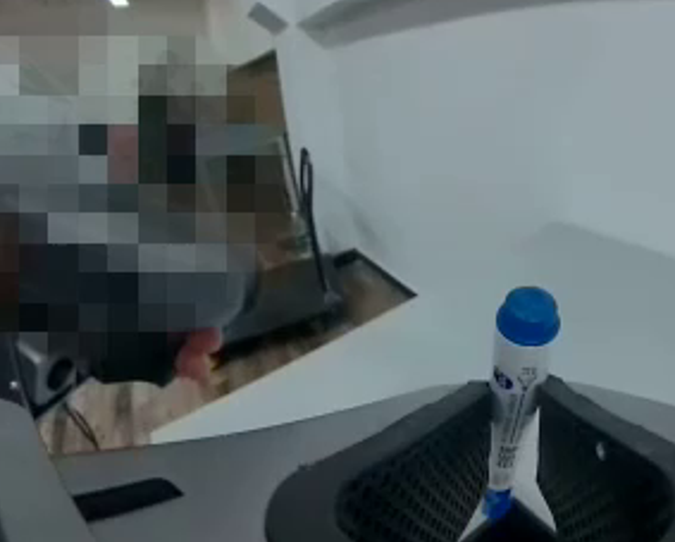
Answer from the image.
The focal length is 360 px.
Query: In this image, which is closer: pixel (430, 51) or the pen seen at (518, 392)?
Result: The pen seen at (518, 392)
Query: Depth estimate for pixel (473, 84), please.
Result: 82.1 centimetres
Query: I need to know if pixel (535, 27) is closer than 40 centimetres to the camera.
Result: Nope
